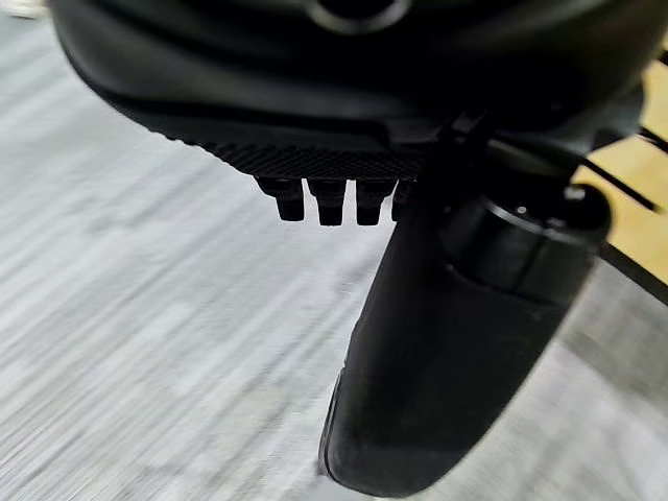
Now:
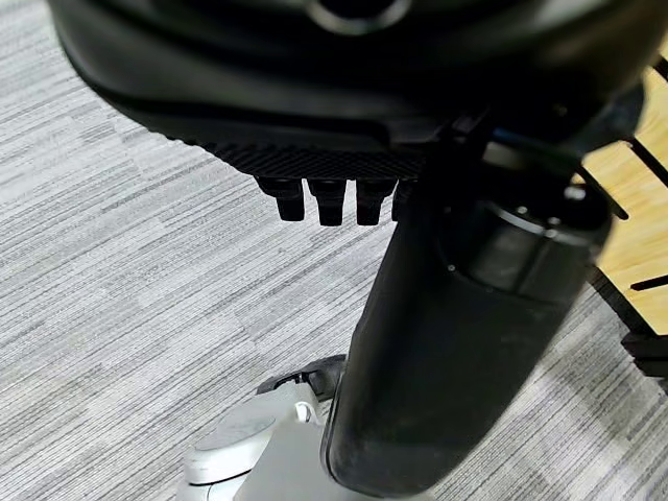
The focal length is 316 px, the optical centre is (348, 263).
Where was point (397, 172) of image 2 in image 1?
on the gripper
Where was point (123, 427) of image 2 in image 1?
out of view
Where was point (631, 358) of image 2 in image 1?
out of view
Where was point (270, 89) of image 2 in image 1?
on the gripper
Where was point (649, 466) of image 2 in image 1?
out of view
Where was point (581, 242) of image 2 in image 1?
on the gripper
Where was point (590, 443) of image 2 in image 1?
out of view
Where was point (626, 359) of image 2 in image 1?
out of view
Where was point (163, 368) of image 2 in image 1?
[215, 456]
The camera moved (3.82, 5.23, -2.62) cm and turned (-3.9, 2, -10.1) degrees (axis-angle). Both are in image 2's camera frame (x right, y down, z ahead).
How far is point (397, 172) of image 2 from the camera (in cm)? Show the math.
Same point in image 1: it moves with the camera, so can't triangulate
Estimated depth ≈ 7.9 cm
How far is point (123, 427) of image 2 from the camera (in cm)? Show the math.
Same point in image 1: out of view, so can't triangulate
Estimated depth ≈ 52.9 cm
